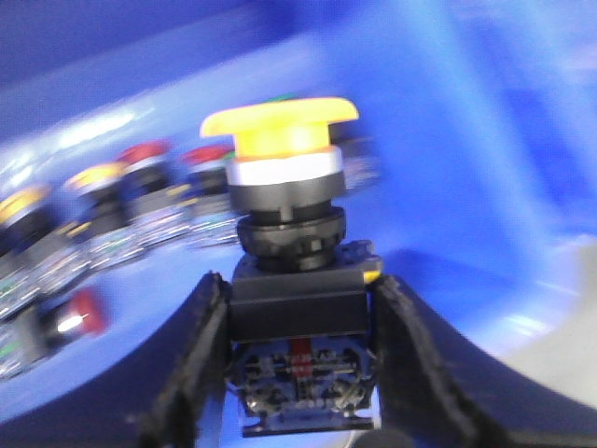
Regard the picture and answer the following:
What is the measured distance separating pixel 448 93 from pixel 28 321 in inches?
12.09

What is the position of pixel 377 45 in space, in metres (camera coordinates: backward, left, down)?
(-0.298, -0.050, -0.103)

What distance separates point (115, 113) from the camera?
14.95 inches

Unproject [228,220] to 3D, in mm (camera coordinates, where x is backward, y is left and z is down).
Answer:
(-346, 54, 12)

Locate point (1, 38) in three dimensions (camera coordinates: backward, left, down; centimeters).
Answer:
(-31.9, 20.5, -11.4)

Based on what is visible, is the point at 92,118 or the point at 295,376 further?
the point at 92,118

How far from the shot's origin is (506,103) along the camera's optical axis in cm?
28.1

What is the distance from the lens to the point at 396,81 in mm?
293

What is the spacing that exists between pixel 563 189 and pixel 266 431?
23.7 cm

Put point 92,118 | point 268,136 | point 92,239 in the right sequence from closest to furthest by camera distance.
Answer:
point 268,136, point 92,239, point 92,118

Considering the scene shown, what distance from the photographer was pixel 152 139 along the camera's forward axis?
379mm

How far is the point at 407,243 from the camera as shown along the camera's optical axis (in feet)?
1.228

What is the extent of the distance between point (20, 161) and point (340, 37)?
0.266 metres

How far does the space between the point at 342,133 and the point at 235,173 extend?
0.270 meters

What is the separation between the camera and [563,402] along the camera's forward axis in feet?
0.201

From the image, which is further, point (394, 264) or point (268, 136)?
point (394, 264)

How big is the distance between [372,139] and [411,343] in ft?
0.960

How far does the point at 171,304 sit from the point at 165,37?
0.224 m

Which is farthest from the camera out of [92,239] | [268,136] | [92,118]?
[92,118]

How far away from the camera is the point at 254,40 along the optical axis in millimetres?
405

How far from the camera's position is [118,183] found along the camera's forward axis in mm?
347

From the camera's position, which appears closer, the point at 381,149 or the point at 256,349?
the point at 256,349

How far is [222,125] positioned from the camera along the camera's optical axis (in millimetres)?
105
